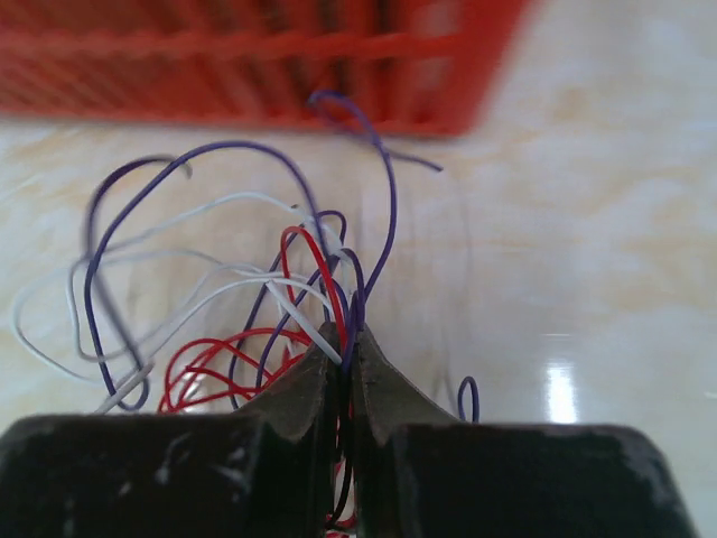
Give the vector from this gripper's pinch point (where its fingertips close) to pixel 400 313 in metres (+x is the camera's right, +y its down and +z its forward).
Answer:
(0.020, -0.004, 0.022)

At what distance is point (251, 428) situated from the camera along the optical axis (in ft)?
0.110

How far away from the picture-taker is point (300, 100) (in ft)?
0.516

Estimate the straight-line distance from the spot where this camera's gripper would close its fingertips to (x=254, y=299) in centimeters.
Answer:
5.0

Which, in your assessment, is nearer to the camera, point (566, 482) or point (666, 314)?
point (566, 482)

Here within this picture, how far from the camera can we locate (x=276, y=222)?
18.7 centimetres

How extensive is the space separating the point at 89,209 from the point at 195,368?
0.093 m

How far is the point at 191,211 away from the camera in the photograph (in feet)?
0.628

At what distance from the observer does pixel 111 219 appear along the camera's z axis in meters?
0.198

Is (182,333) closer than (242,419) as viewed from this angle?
No

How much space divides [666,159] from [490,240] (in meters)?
0.077

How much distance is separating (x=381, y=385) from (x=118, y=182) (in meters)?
0.173

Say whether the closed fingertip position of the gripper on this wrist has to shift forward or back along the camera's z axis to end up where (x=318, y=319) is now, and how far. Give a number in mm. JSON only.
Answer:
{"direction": "forward", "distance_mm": 25}

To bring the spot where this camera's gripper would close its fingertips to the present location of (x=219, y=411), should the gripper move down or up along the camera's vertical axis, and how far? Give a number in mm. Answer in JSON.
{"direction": "down", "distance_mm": 34}

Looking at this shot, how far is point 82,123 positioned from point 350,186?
5.47 inches

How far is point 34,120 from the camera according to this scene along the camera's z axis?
21.7cm

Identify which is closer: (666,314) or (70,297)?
(666,314)

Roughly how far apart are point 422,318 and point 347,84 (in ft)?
0.290

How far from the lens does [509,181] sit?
17.8 centimetres

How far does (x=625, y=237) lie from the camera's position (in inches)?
6.58

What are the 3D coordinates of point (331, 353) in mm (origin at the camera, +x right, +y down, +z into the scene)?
(-7, 20, 111)

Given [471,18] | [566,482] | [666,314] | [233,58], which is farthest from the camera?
[666,314]

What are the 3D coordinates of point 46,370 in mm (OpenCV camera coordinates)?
(-133, 41, 184)

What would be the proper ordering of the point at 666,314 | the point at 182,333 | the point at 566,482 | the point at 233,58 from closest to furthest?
the point at 566,482 → the point at 233,58 → the point at 666,314 → the point at 182,333

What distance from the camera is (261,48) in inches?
5.04

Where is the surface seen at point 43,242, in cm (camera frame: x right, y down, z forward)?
(-14.5, -1.4, 20.0)

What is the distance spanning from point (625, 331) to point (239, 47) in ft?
0.532
